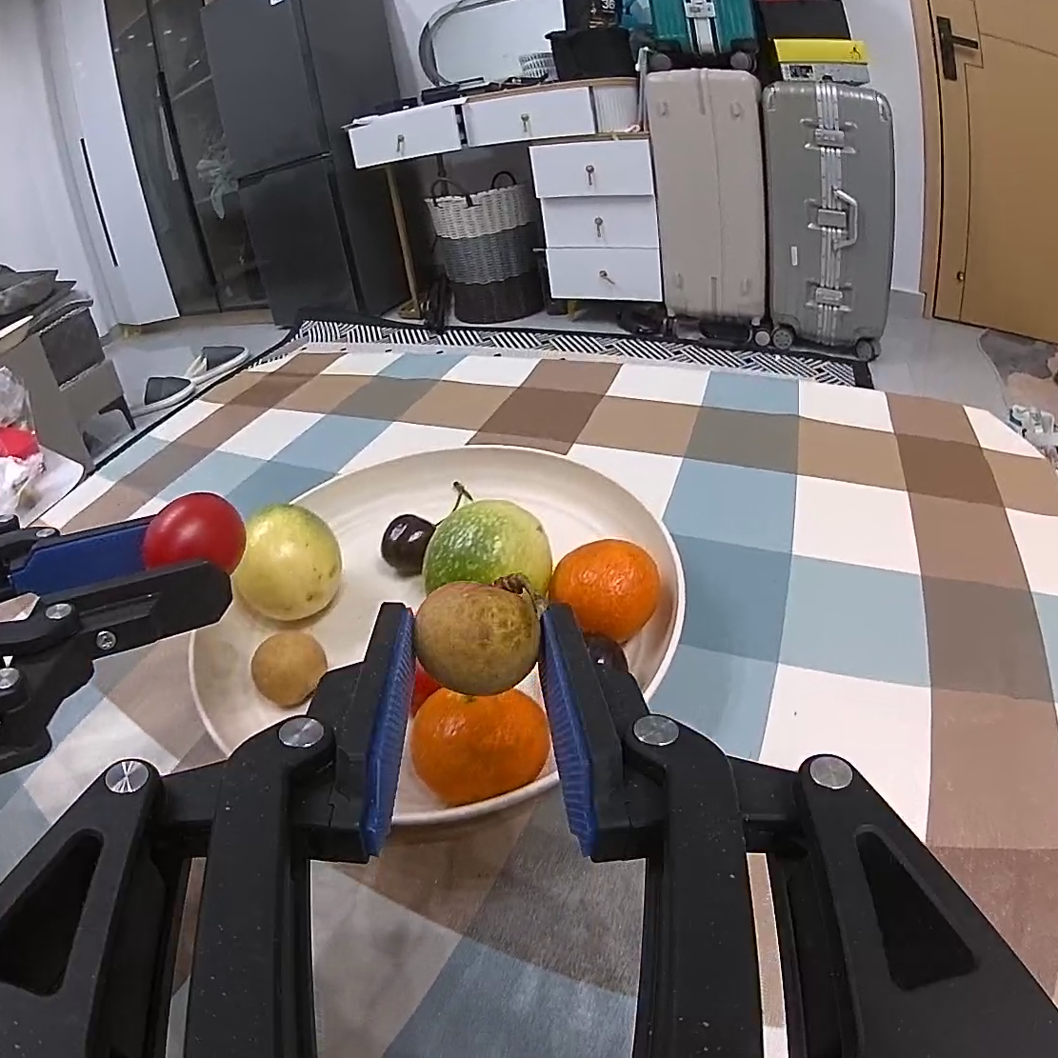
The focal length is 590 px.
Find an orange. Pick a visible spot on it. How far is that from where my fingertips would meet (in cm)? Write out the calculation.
Where the fingertips would meet: at (479, 640), depth ≈ 12.9 cm
Orange: at (608, 578), depth ≈ 19.3 cm
Forward = object depth − fingertip depth = 19.3 − 12.9 = 6.4 cm
Right of the fingertips ≈ 4.4 cm
Down from the fingertips ≈ -0.3 cm
Total distance = √(forward² + right² + down²) = √(6.4² + 4.4² + (-0.3)²) = 7.8 cm
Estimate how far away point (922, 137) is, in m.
1.190
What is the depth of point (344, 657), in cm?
22.6
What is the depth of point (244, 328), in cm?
243.5
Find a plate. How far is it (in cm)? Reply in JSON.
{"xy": [576, 501], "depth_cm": 26.8}
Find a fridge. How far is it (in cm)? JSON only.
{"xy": [301, 58], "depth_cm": 151.9}
